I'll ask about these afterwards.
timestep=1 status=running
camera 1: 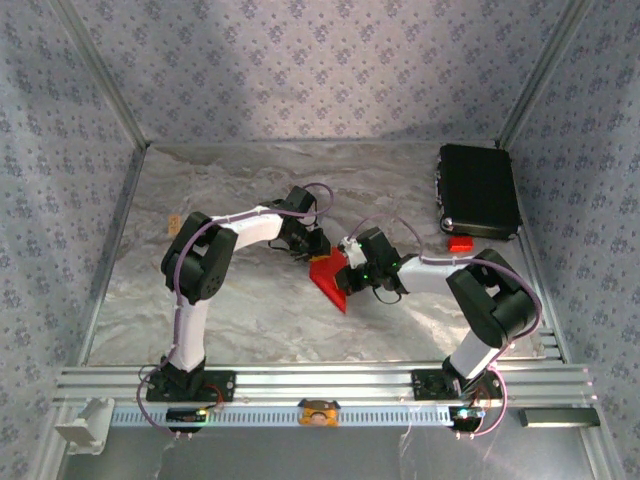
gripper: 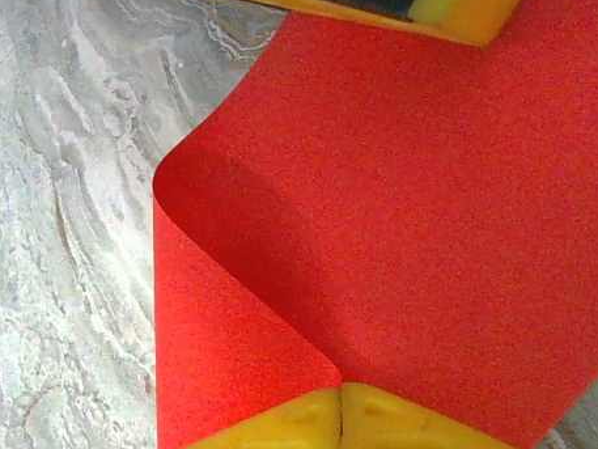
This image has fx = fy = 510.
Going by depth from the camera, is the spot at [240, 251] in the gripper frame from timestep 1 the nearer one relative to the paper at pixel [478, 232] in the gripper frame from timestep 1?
No
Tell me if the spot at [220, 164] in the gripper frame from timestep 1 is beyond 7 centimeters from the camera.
Yes
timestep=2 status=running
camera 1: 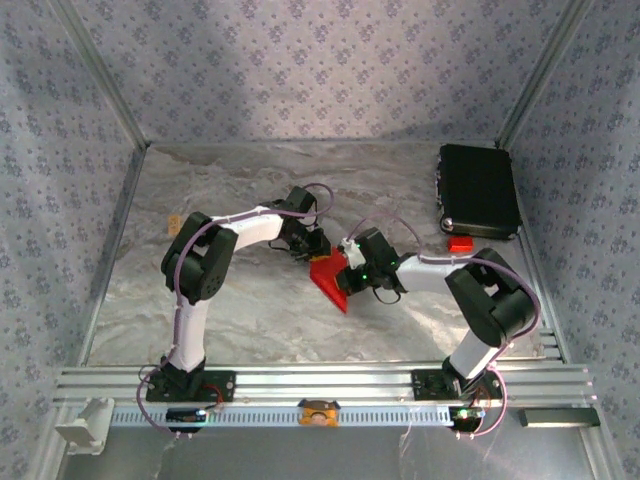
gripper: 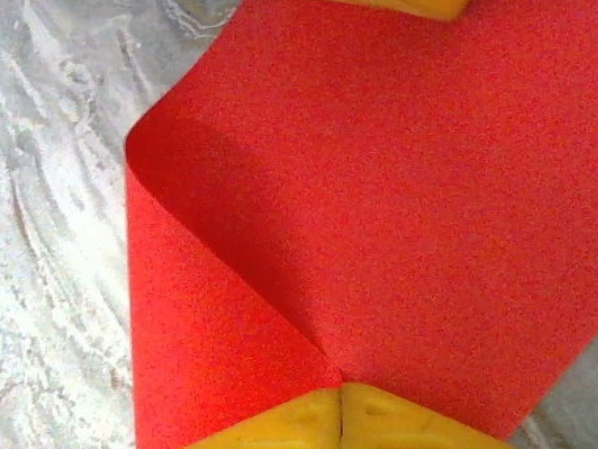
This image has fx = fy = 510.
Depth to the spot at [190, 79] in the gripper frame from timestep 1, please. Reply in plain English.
Estimated at 13.7 centimeters.
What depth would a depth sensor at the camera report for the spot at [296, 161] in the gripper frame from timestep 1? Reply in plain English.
About 11.4 centimeters.
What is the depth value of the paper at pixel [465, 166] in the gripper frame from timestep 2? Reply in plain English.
8.8 centimeters.
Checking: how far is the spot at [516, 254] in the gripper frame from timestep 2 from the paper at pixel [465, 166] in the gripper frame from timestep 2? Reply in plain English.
approx 1.7 centimeters
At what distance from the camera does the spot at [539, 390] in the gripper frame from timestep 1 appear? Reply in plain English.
Roughly 8.4 centimeters.
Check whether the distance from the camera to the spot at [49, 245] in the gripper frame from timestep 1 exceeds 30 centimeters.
No
